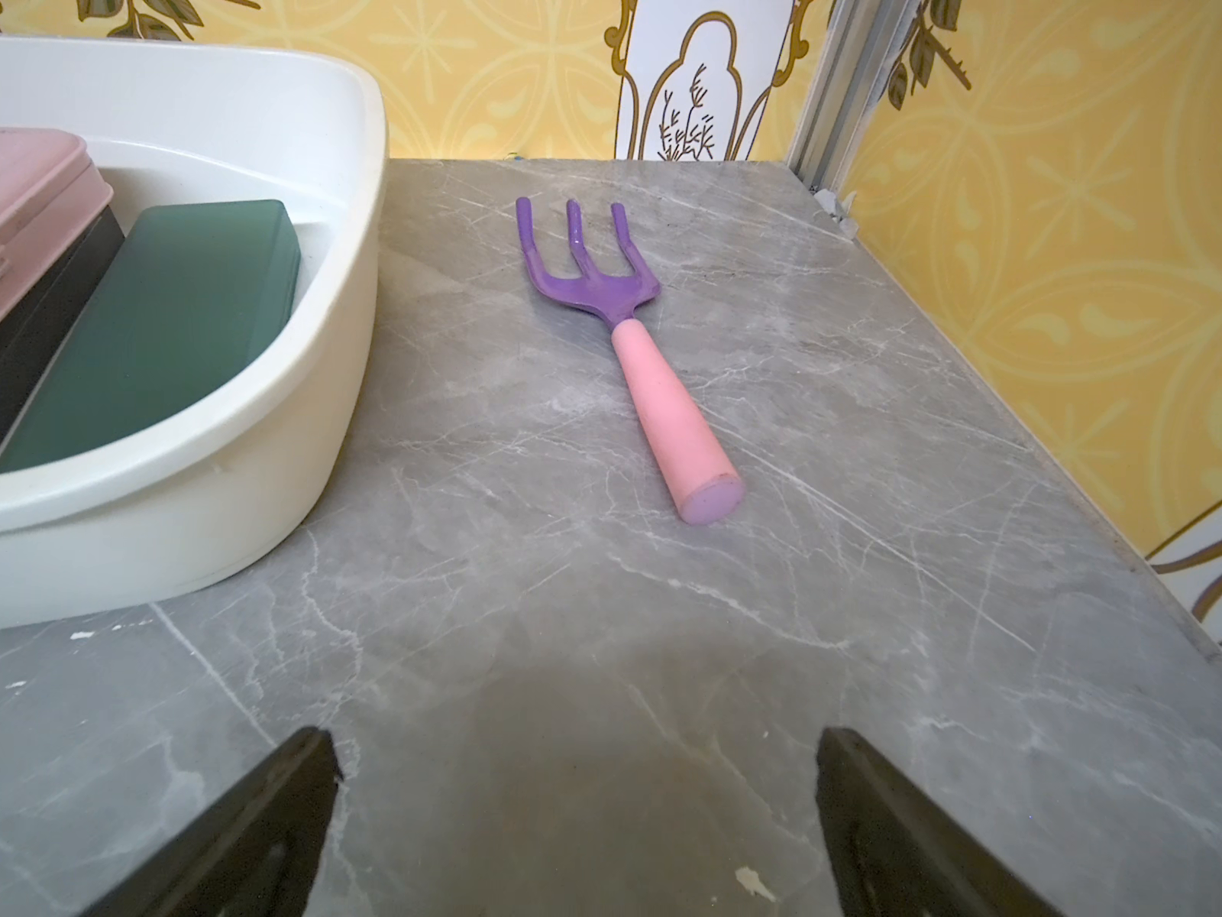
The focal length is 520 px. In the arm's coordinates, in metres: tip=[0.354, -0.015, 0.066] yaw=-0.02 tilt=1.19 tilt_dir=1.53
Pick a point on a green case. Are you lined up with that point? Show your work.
Green case: pixel (187, 310)
Spot straight below the gripper: (548, 822)
Gap right in the picture ≈ -0.159 m
Gap up in the picture ≈ 0.160 m
Picture right, in the arm's axes = (cos(yaw), sin(yaw)) = (cos(-0.02), sin(-0.02)) = (1.000, -0.020)
Picture up, in the arm's axes = (-sin(yaw), cos(yaw)) = (0.020, 1.000)
Move = gap right × picture right + gap up × picture up = -0.159 × (1.000, -0.020) + 0.160 × (0.020, 1.000) = (-0.156, 0.163) m
Target = tip + move = (0.354, -0.015) + (-0.156, 0.163) = (0.198, 0.148) m
Length of the move = √((-0.156)² + 0.163²) = 0.226 m
Lined up (within 0.02 m)? 0.226 ≥ 0.02, so no
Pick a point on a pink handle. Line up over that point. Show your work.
Pink handle: pixel (701, 479)
Spot straight below the gripper: (548, 822)
Gap right in the picture ≈ 0.052 m
Gap up in the picture ≈ 0.097 m
Picture right, in the arm's axes = (cos(yaw), sin(yaw)) = (cos(-0.02), sin(-0.02)) = (1.000, -0.020)
Picture up, in the arm's axes = (-sin(yaw), cos(yaw)) = (0.020, 1.000)
Move = gap right × picture right + gap up × picture up = 0.052 × (1.000, -0.020) + 0.097 × (0.020, 1.000) = (0.054, 0.096) m
Target = tip + move = (0.354, -0.015) + (0.054, 0.096) = (0.408, 0.081) m
Length of the move = √(0.054² + 0.096²) = 0.110 m
Lined up before moving (within 0.02 m)? 0.110 ≥ 0.02, so no
